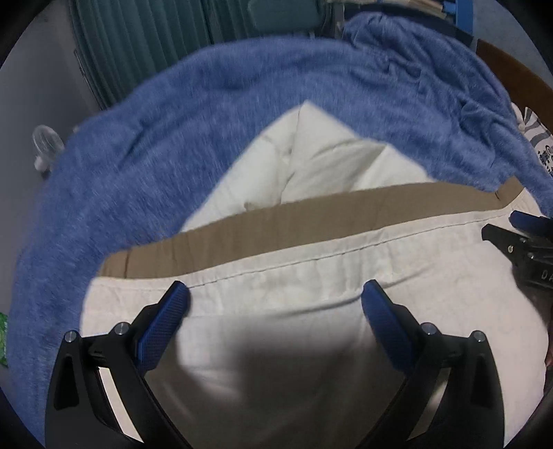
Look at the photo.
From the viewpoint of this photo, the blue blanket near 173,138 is 10.7 inches away.
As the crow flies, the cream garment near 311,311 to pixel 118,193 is 10.7 inches.
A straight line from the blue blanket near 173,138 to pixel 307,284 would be 11.4 inches long.
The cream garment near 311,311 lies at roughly 3.8 inches from the camera.
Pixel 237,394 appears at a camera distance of 3.2 inches.
